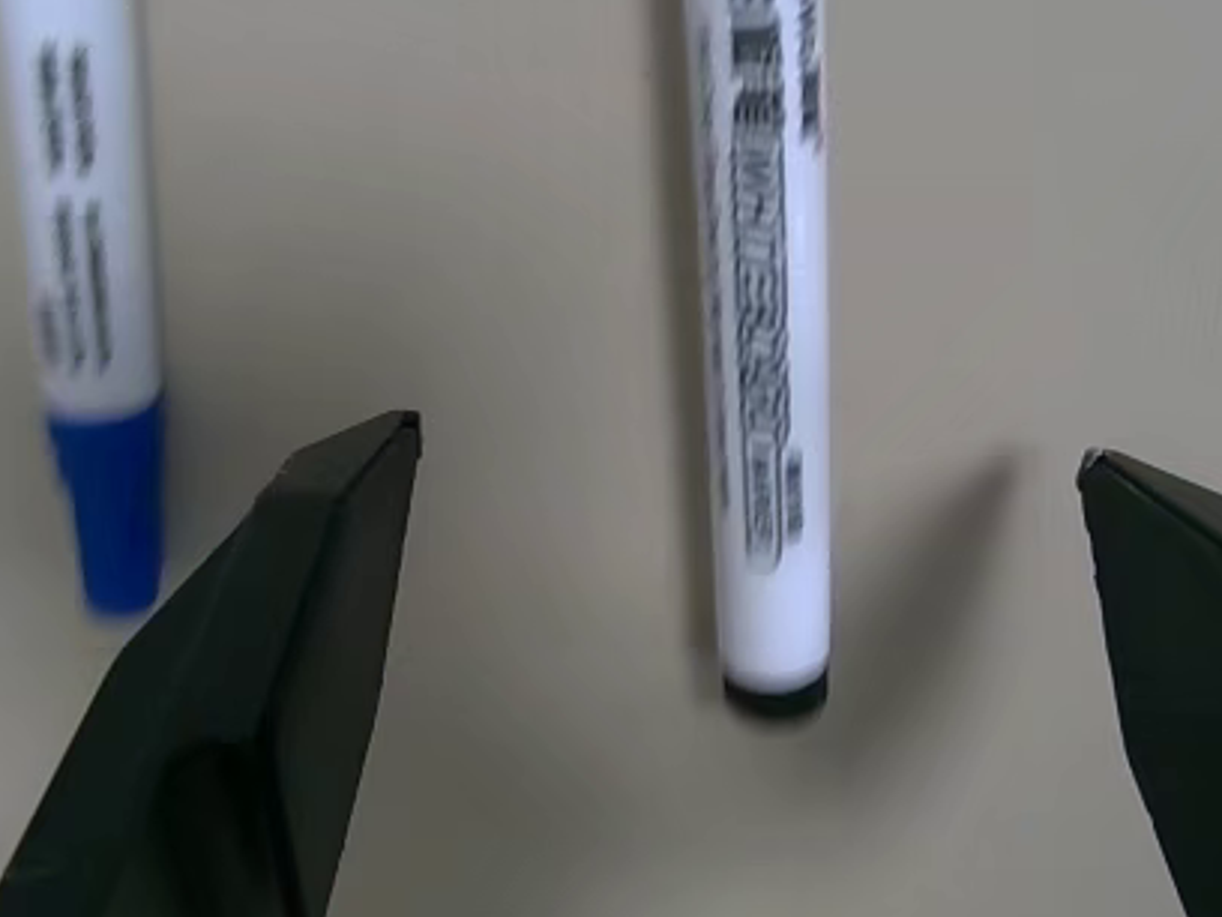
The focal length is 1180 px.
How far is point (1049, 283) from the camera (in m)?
0.137
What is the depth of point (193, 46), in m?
0.136
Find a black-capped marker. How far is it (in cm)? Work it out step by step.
Pixel: (762, 256)
Edge pixels: (697, 205), (826, 201)
Apparent size = √((826 − 697)² + (205 − 201)²) = 129 px
True size ≈ 1.4 cm
Distance = focal length × true size / apparent size = 1180 × 1.4 / 129 = 12.8 cm
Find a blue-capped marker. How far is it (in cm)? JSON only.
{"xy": [76, 139], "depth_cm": 13.6}
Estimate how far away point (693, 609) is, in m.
0.165
